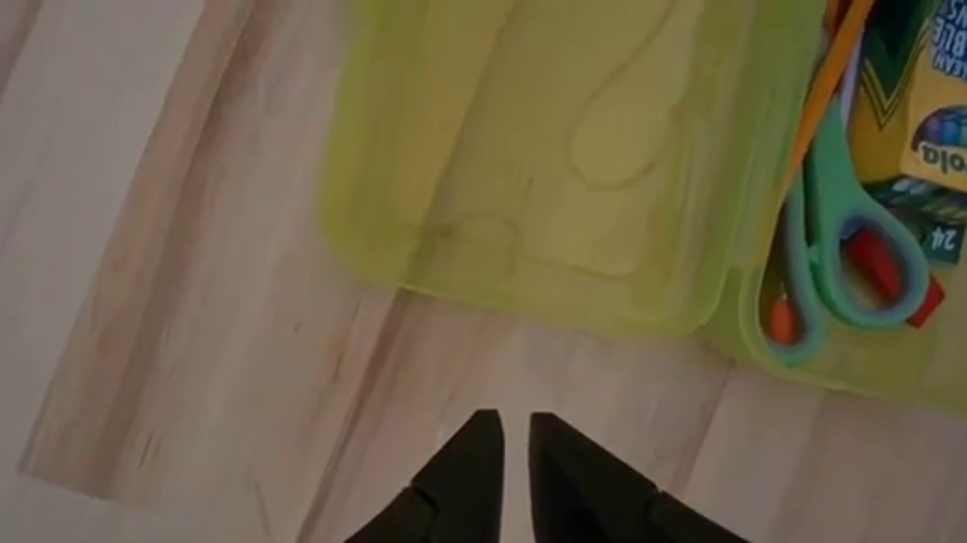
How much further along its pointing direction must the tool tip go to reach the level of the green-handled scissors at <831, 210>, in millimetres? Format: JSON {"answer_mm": 131}
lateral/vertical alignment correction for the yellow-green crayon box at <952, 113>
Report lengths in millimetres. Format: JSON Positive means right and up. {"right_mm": 171, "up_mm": 59}
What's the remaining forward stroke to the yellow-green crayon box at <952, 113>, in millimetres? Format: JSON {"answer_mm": 145}
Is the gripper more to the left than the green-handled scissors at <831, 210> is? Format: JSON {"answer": true}
